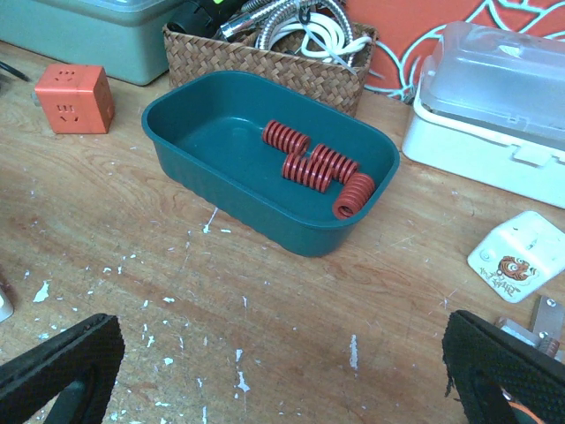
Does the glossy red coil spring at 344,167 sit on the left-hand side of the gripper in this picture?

no

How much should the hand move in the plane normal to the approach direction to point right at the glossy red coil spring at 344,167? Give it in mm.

right by 65 and down by 55

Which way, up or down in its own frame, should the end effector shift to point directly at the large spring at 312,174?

down

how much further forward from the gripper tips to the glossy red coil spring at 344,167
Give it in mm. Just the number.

286

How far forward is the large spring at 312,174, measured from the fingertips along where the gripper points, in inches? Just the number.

10.7

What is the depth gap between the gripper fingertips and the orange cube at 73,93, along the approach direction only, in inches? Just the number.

12.1

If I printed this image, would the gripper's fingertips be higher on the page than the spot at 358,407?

yes

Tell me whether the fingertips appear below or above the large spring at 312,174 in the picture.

below

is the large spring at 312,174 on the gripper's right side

yes

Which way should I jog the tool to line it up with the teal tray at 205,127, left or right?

left

